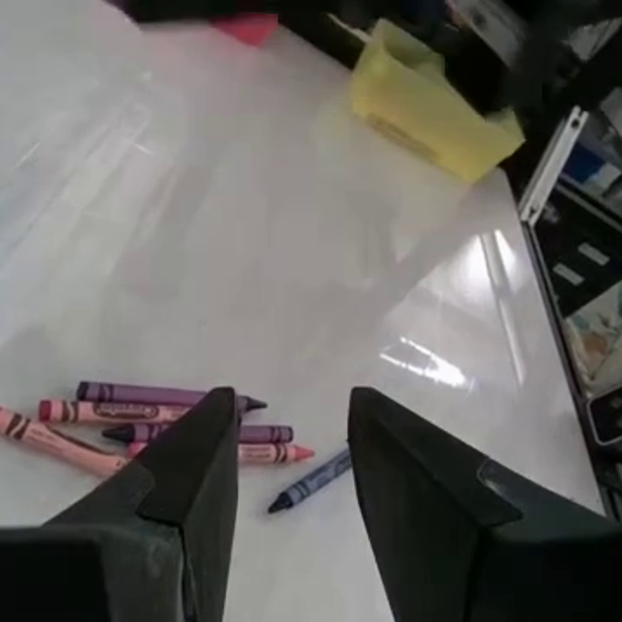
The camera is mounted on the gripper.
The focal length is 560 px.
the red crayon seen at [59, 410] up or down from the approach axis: down
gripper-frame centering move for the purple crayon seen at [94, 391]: 7 cm to the left; 5 cm down
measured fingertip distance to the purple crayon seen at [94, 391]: 14 cm
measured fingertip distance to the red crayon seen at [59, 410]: 14 cm
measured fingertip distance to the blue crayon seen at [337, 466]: 18 cm
